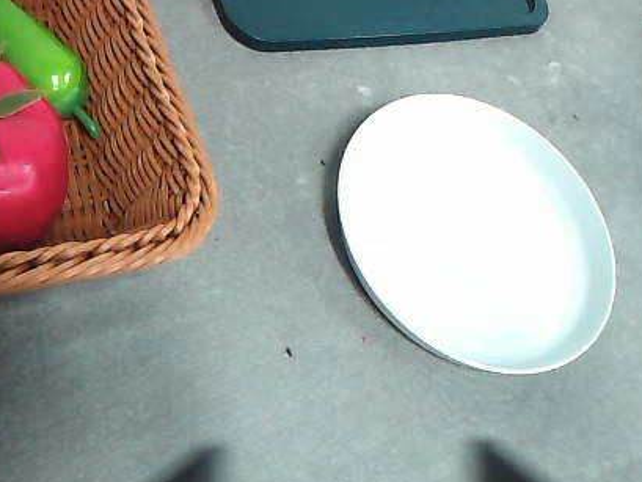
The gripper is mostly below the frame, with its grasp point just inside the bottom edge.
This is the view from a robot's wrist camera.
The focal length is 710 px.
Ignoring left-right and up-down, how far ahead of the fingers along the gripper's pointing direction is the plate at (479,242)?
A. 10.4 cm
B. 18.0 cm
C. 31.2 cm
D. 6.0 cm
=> C. 31.2 cm
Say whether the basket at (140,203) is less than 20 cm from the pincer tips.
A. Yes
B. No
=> B. No
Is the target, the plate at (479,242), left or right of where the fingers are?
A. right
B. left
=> A. right
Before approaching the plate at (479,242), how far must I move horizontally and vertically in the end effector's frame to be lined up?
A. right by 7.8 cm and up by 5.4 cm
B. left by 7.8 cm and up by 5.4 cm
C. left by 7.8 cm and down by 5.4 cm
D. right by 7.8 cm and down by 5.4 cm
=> D. right by 7.8 cm and down by 5.4 cm
